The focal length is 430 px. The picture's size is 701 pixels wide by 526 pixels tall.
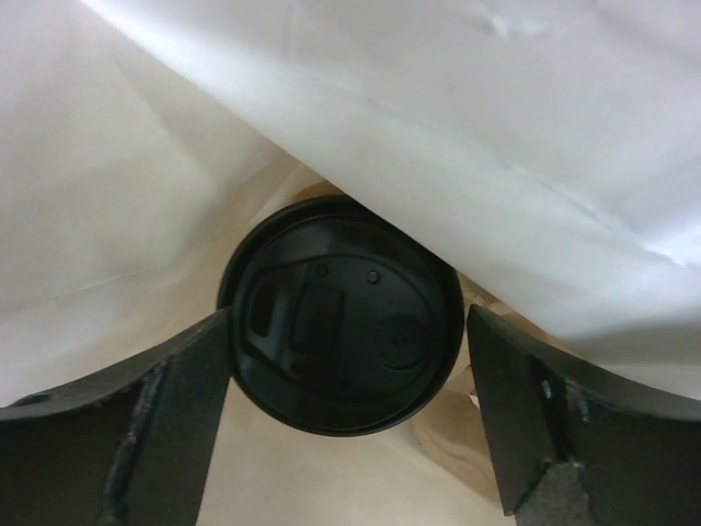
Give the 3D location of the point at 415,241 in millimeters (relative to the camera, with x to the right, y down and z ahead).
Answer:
(20, -8, 145)

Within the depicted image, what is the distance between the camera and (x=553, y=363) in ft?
0.304

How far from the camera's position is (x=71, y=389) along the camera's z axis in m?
0.082

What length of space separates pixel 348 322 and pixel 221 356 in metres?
0.042

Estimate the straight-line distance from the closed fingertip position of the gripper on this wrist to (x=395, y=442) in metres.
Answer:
0.168

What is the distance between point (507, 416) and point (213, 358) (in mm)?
81

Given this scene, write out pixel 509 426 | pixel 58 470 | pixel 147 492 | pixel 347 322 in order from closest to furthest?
1. pixel 58 470
2. pixel 147 492
3. pixel 509 426
4. pixel 347 322

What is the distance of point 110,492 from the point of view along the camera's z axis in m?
0.071

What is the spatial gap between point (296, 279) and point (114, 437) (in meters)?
0.081

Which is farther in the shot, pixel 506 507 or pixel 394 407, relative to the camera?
pixel 394 407

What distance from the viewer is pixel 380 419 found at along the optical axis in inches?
5.78

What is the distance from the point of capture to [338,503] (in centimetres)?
29.7

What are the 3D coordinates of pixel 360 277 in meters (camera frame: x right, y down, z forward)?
(0.001, 0.004, 0.145)

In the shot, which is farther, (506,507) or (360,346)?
(360,346)

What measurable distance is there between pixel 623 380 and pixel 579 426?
0.020 m

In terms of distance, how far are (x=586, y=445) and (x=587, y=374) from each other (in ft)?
0.071

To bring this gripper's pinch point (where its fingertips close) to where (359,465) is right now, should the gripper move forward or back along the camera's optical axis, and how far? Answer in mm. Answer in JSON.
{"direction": "forward", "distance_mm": 141}

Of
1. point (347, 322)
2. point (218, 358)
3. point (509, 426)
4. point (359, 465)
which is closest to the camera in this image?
point (509, 426)

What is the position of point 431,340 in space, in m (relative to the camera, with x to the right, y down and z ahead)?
(0.025, 0.026, 0.145)

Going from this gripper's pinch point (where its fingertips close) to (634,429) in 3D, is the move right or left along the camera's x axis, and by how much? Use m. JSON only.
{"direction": "right", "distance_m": 0.040}

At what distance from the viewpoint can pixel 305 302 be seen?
0.477 feet

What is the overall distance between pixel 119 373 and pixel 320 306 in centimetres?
6.7

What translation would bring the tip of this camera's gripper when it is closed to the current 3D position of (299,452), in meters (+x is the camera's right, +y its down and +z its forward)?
(-0.038, 0.110, 0.145)

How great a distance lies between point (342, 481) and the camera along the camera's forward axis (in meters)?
0.294

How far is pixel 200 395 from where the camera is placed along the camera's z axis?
0.111 metres

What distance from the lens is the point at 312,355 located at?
0.146 metres

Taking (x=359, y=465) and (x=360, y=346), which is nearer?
(x=360, y=346)
